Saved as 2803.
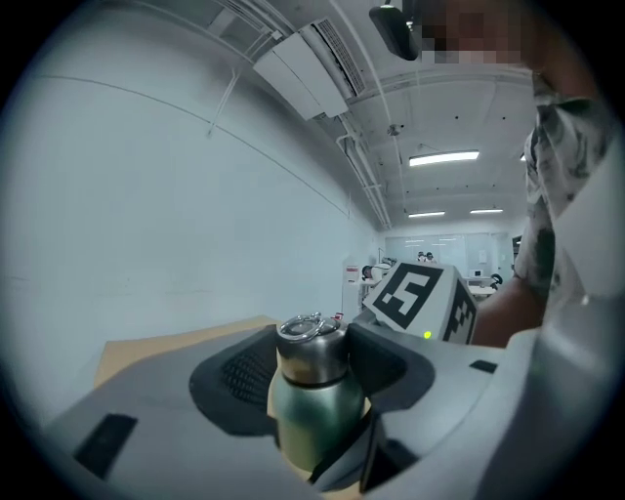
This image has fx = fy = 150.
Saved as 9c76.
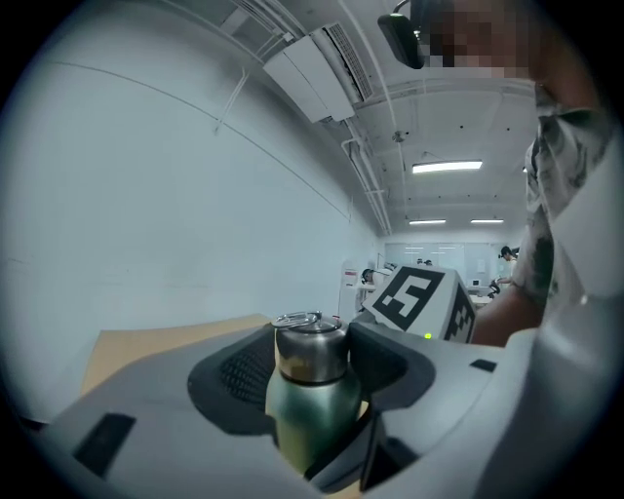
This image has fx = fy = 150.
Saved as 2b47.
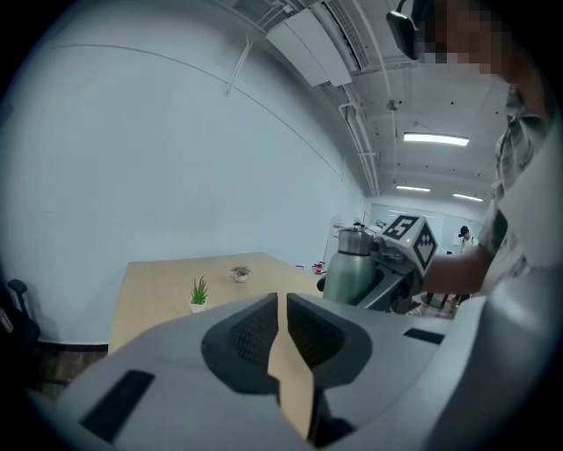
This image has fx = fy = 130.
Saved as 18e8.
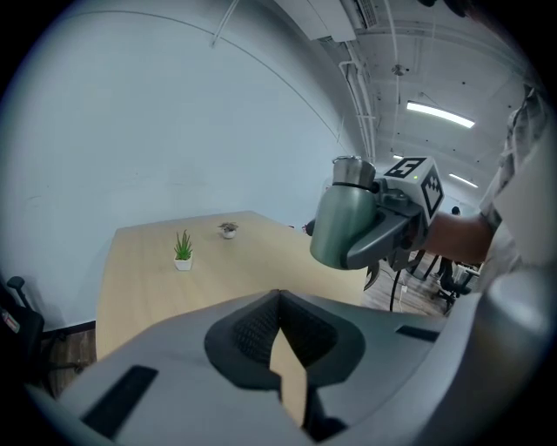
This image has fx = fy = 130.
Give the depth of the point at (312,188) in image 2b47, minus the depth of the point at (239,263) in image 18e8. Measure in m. 1.42 m
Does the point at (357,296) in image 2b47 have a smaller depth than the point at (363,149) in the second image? yes
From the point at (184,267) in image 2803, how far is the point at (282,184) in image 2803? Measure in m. 1.16 m
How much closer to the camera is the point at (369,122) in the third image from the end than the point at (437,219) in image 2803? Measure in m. 2.69 m
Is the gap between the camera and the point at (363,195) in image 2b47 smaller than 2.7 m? no
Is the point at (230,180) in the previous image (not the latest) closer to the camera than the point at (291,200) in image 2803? yes
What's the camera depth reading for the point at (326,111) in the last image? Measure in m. 1.77 m
